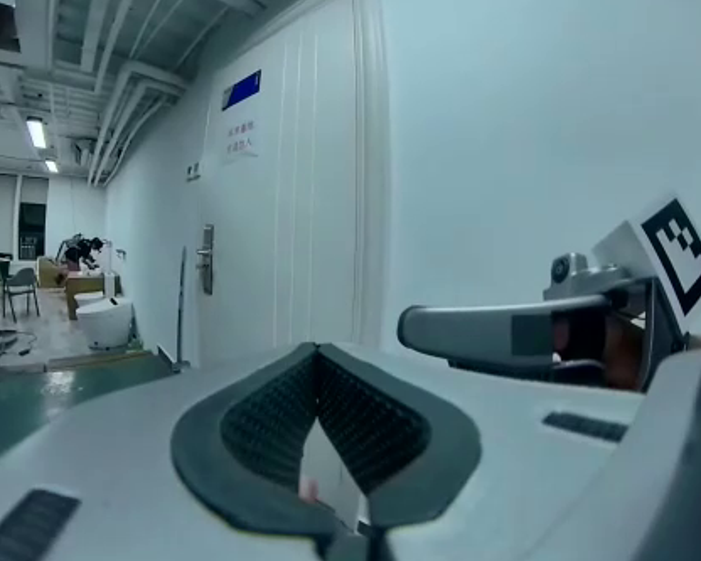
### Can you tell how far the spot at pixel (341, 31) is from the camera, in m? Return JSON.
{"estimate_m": 0.626}

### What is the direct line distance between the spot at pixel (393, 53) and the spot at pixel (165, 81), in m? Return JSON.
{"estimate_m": 1.819}

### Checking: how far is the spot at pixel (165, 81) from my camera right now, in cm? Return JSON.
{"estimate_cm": 121.1}

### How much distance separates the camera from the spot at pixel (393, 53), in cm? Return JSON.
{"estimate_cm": 56.5}

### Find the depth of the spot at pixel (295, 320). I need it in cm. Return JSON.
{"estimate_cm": 88.5}

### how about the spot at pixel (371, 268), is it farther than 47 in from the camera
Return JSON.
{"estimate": false}

